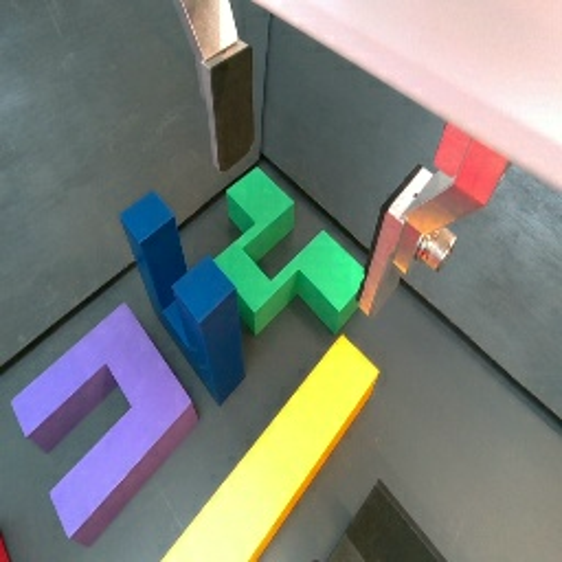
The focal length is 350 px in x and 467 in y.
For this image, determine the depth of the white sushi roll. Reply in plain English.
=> I can't tell, because I don't see any white sushi roll.
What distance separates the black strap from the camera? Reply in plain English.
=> I don't see any black strap in this image.
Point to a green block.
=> <328, 271>
